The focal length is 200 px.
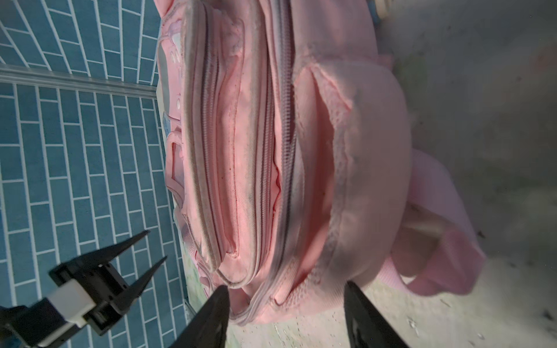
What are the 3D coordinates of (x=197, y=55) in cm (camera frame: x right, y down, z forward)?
(-5.4, -7.5, 12.4)

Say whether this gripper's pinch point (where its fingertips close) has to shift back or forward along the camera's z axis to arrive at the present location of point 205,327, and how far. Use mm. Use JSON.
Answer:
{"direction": "back", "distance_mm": 27}

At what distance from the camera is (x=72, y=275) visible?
0.776ft

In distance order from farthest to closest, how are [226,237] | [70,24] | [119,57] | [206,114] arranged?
[119,57] > [70,24] > [226,237] > [206,114]

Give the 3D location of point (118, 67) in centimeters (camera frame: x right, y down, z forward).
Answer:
(-51.8, -33.7, 61.6)

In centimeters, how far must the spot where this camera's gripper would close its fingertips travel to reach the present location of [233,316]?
10.0

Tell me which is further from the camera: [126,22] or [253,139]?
[126,22]

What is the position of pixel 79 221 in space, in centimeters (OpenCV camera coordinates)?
(-61.6, 11.0, 59.1)

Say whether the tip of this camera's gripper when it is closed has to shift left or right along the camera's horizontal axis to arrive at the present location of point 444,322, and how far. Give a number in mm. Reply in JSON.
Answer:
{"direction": "right", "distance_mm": 89}

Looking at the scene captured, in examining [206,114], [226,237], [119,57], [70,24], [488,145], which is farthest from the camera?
[119,57]

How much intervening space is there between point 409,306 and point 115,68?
0.883 metres

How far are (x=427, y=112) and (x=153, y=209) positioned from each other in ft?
2.703

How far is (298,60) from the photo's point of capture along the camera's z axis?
86 mm

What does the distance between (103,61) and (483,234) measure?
87.2 centimetres

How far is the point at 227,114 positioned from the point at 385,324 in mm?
138

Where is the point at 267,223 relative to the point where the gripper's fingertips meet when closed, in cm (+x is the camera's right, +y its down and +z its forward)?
(-1.0, -2.4, 4.1)

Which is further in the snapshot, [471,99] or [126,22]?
[126,22]

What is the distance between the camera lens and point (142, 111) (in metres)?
0.729

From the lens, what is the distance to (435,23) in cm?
9.6

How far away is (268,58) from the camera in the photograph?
0.109m

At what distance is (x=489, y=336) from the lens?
0.093 metres

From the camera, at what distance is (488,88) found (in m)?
0.085

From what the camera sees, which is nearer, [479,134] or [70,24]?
[479,134]

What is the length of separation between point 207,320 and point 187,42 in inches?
5.62

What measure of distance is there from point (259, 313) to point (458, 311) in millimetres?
116

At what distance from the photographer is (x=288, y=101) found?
0.294 feet

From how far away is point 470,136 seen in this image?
0.300 ft
